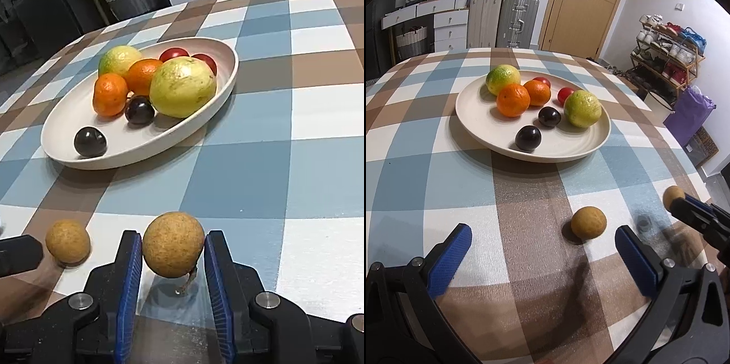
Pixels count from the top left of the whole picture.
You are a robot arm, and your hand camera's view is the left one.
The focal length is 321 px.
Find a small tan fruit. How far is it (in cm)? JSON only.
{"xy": [173, 244], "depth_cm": 11.7}
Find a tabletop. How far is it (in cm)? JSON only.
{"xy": [339, 136], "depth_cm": 18.9}
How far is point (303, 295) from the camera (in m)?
0.13
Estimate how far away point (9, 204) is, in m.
0.27
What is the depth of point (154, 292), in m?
0.16
